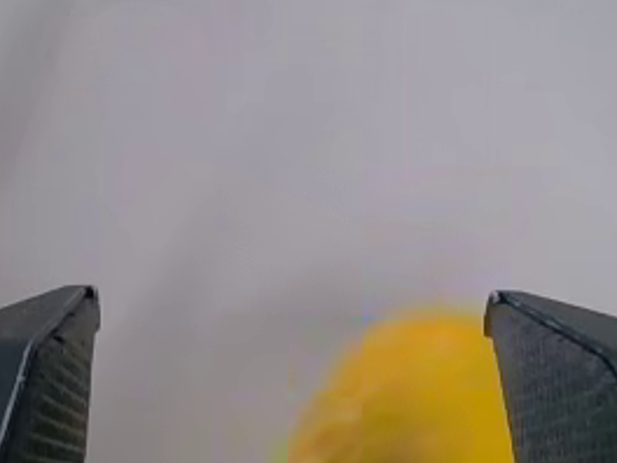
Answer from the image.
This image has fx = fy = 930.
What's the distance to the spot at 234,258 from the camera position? The camera is 18.7 cm from the spot at 234,258.
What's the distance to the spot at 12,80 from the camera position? The camera is 23.0 cm from the spot at 12,80.
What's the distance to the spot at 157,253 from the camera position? The camera is 19.1 cm from the spot at 157,253.
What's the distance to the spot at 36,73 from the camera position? The camera is 23.0 cm from the spot at 36,73.
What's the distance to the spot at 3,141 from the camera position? The camera is 21.8 cm from the spot at 3,141.
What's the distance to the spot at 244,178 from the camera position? The camera is 20.3 cm from the spot at 244,178.
